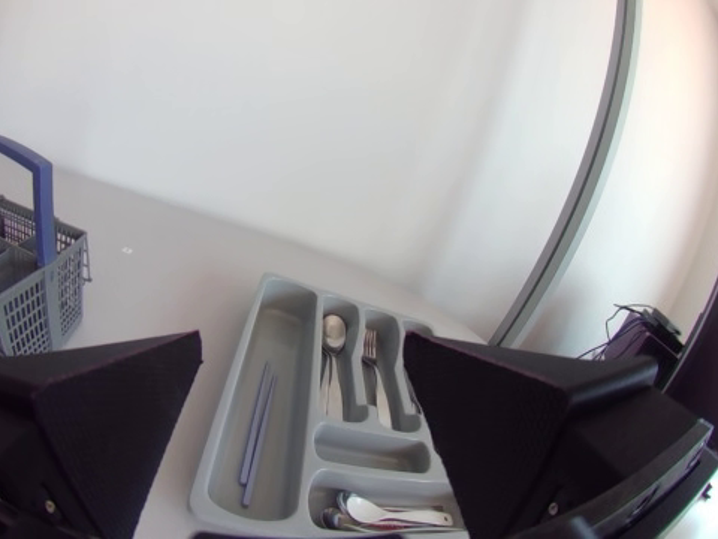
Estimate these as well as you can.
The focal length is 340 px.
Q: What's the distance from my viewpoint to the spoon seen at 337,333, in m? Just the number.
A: 0.487
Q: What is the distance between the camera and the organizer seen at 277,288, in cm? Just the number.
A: 48.2
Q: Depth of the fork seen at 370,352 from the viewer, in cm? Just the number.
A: 48.9
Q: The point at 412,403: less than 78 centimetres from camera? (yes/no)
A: Yes.
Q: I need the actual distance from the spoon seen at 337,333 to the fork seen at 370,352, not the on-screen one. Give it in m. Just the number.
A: 0.057
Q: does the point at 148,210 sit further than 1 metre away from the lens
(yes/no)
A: No.
